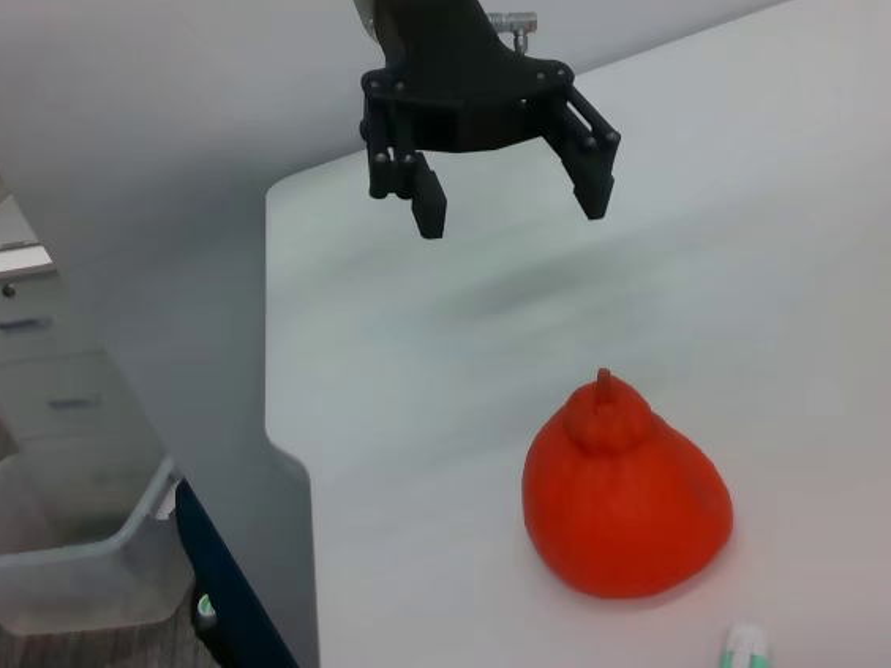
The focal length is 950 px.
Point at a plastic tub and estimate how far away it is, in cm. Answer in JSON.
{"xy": [71, 553], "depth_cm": 149.2}
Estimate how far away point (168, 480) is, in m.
1.60
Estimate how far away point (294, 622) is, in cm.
117.5
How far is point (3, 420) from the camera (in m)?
1.68
